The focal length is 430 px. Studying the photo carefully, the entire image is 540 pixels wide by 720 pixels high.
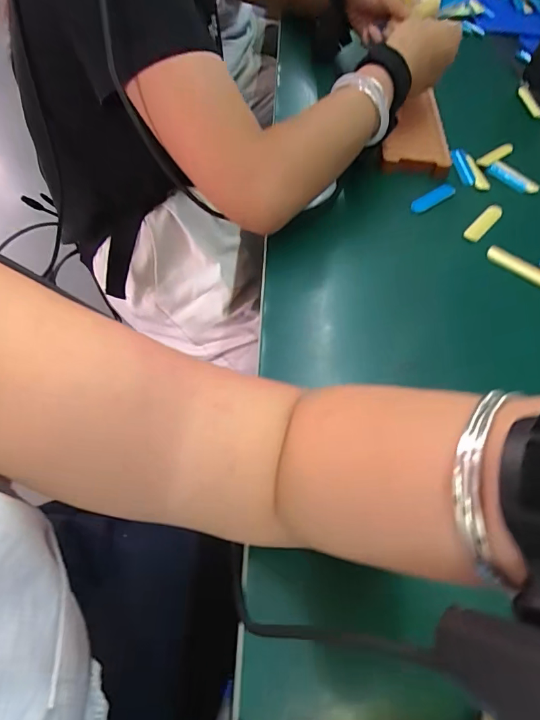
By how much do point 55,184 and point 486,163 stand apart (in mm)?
532

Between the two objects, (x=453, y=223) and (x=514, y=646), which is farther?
(x=453, y=223)

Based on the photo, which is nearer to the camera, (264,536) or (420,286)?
(264,536)

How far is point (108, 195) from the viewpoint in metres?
0.544

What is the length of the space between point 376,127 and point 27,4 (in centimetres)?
36.5

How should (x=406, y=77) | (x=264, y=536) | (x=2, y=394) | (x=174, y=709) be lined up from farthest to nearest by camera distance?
(x=406, y=77), (x=174, y=709), (x=264, y=536), (x=2, y=394)

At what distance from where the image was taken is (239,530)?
0.224m

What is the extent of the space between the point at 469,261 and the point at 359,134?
0.159 meters

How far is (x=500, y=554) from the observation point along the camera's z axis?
128mm

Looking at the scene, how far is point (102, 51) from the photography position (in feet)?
1.185

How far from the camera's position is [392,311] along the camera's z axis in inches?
19.14

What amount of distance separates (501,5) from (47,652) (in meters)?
1.067

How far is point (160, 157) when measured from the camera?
38.1 centimetres

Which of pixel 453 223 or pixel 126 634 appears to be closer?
pixel 126 634

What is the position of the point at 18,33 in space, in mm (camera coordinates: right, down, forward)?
(-256, -333, 439)

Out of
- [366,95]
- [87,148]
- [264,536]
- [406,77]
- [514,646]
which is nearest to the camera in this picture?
[514,646]

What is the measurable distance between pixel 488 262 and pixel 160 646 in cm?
45.0

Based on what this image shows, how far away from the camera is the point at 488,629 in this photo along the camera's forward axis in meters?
0.120

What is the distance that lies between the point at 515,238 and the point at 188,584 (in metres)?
0.442

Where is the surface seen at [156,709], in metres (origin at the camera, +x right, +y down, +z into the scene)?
(-0.088, 0.273, 0.331)

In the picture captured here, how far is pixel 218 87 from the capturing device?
336 mm

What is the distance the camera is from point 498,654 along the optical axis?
0.115 m

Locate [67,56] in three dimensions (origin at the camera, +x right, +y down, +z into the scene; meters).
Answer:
(-0.196, -0.294, 0.418)
